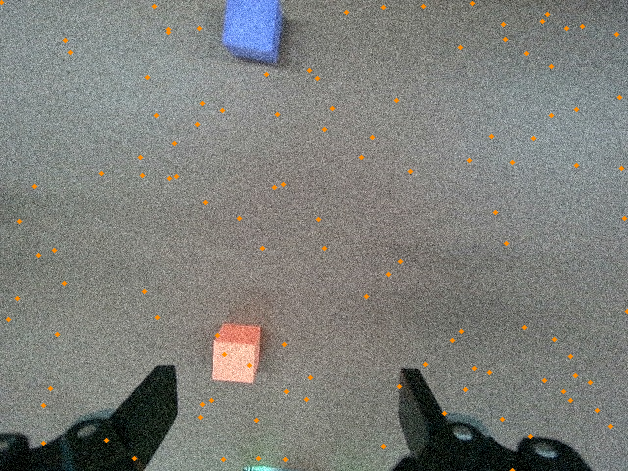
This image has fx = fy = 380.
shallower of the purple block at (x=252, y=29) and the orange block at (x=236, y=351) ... the purple block
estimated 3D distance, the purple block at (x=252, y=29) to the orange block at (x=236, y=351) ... 42.9 cm
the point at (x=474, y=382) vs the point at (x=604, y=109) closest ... the point at (x=604, y=109)
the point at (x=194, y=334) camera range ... 60.2 cm
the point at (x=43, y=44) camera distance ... 50.2 cm
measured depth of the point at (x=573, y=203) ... 55.9 cm
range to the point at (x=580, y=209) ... 56.1 cm
